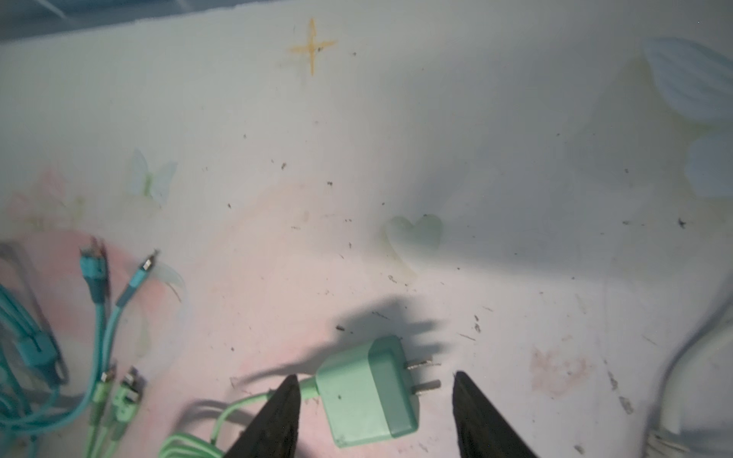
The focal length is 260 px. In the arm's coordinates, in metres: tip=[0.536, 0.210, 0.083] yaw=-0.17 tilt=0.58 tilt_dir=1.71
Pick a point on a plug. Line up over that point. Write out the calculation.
Plug: pixel (368, 392)
Where the gripper would land: (384, 351)
Error right in the image: about -0.008 m
Error up in the image: about -0.019 m
Image right, in the arm's axes = (cos(yaw), sin(yaw)) = (cos(-0.17), sin(-0.17)) = (0.986, -0.169)
Image up, in the arm's axes = (-sin(yaw), cos(yaw)) = (0.169, 0.986)
Move = error right * image right + error up * image up = -0.008 * (0.986, -0.169) + (-0.019) * (0.169, 0.986) = (-0.011, -0.017) m
Goal = tip + move = (0.536, 0.210) + (-0.011, -0.017) = (0.525, 0.193) m
Distance to move = sqrt((-0.011)^2 + (-0.017)^2) = 0.02025 m
Lined up before the move (within 0.02 m)? 0.02025 >= 0.02, so no
